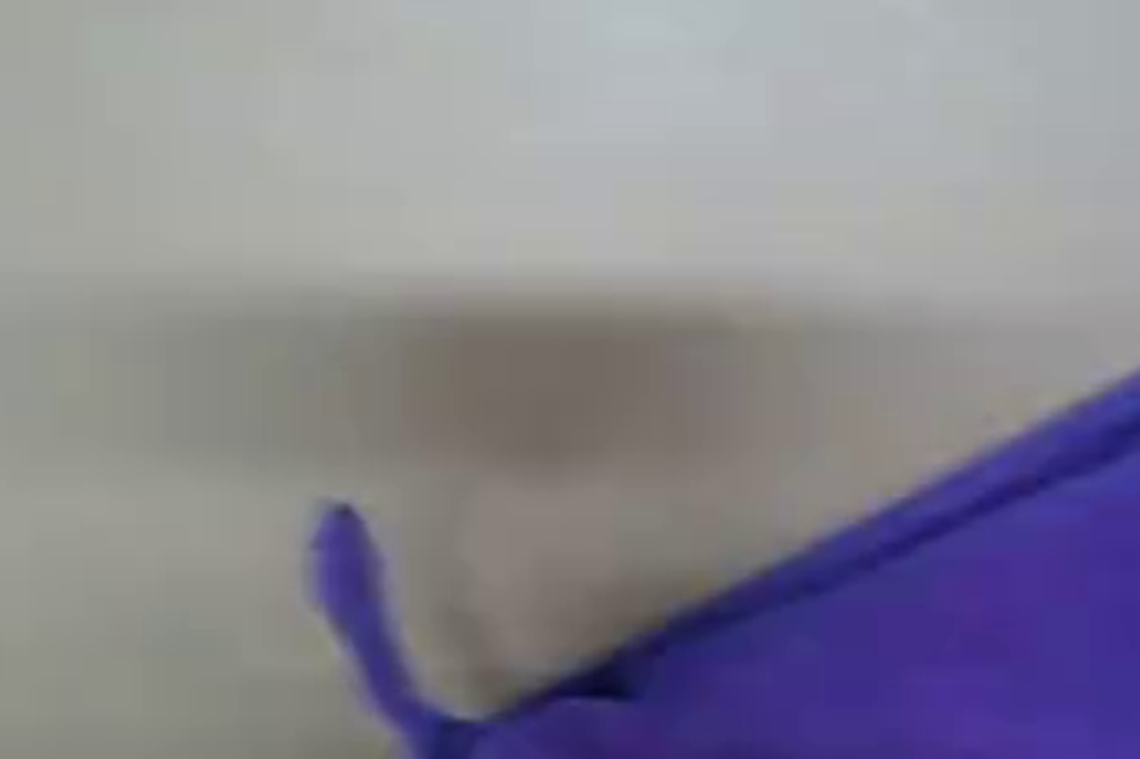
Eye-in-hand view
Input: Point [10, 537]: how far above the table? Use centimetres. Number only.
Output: 0.0
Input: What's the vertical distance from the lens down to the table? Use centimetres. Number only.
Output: 23.2
